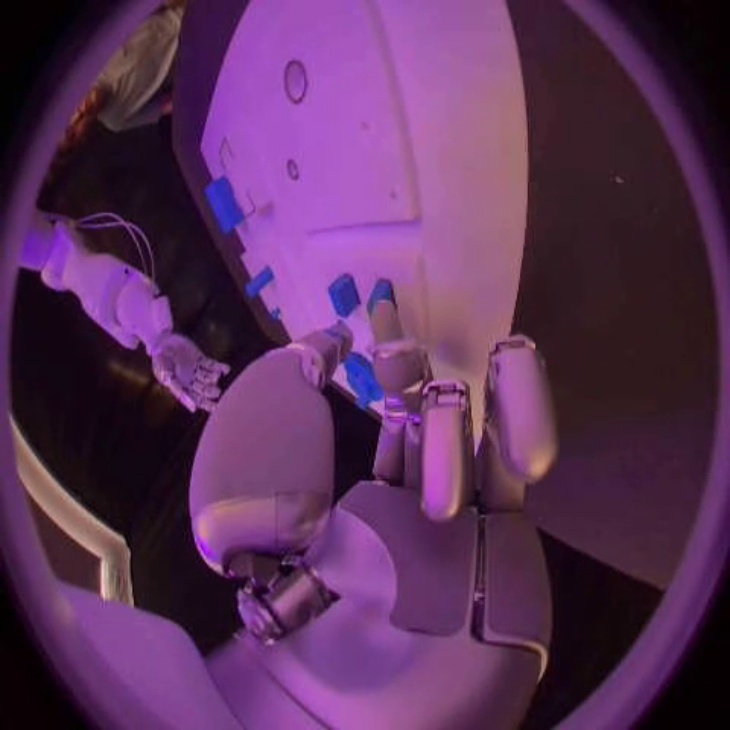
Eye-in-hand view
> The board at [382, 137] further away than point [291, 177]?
No.
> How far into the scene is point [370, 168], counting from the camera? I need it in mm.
Approximately 84 mm.
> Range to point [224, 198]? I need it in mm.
Approximately 193 mm.
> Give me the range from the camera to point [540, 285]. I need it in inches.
Approximately 2.8 in.
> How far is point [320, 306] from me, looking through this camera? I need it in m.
Approximately 0.221 m.
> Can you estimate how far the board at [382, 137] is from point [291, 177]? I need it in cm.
Approximately 8.3 cm.
